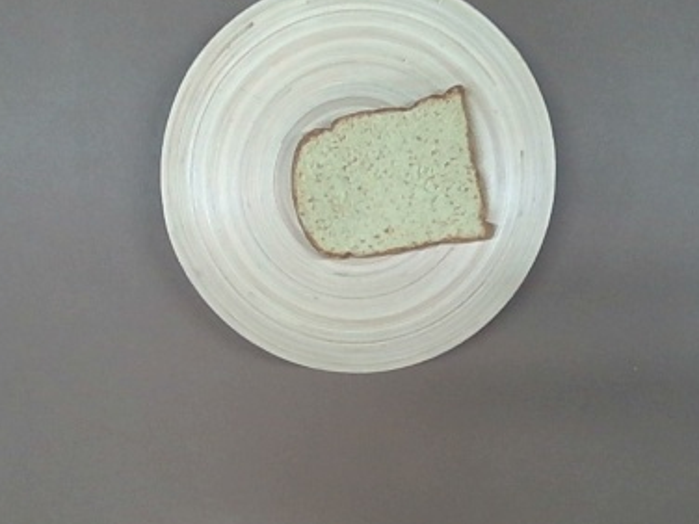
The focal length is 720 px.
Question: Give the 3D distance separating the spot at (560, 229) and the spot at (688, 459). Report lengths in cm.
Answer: 23 centimetres

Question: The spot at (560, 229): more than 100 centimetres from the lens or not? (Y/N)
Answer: N

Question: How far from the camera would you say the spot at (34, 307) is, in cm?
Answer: 60 centimetres

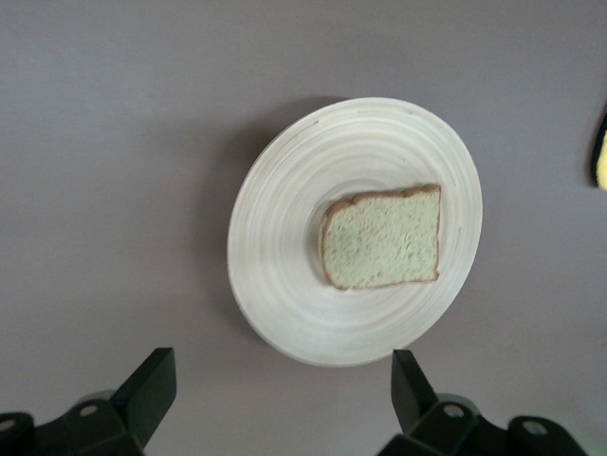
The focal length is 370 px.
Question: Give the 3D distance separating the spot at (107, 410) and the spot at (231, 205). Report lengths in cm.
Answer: 29 centimetres

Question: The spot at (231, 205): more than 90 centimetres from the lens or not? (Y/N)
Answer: N

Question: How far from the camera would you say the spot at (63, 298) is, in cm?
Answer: 35 centimetres

